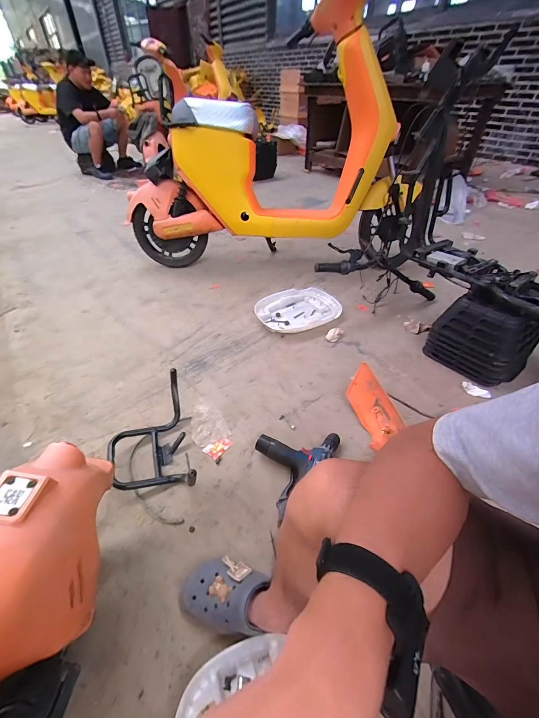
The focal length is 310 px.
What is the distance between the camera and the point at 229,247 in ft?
6.39

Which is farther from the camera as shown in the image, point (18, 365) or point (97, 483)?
point (18, 365)

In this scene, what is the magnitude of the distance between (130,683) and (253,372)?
0.76m

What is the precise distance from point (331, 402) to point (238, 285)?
836mm

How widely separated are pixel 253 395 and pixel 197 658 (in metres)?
0.61

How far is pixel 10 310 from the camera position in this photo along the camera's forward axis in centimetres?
136.9

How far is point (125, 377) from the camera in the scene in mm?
1050

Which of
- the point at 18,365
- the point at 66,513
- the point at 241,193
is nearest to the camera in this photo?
the point at 66,513

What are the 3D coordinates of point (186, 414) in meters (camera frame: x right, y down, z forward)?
(-0.255, 0.169, 0.941)

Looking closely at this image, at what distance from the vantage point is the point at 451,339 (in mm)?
1022

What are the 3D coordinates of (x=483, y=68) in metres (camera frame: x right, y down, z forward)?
(0.589, -0.801, 0.844)

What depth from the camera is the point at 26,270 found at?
5.442ft

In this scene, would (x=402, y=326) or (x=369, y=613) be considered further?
(x=402, y=326)

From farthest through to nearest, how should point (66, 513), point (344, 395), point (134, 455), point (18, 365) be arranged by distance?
point (18, 365) > point (344, 395) > point (134, 455) > point (66, 513)

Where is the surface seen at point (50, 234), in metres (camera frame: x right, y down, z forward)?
(-1.425, -0.814, 1.996)

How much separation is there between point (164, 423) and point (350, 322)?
81.6cm

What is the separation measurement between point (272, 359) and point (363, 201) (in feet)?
3.14

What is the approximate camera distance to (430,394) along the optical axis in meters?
1.00

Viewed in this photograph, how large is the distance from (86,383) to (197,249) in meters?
0.93

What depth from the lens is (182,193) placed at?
1402 millimetres

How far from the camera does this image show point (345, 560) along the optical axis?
0.698 ft

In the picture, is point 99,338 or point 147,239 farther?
point 147,239

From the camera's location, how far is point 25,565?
343 mm
